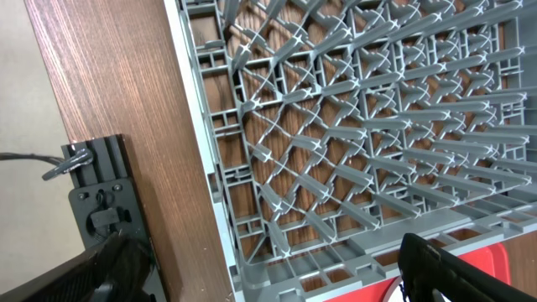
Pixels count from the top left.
Could you tell me how far to the left or right the black metal bracket at (x=106, y=201) is from the fingers?
A) left 18.5 cm B) right 18.5 cm
Answer: A
How far does the hand need to go straight ahead to be even with the black metal bracket at (x=106, y=201)?
A) 18.0 cm B) 11.8 cm
Answer: A
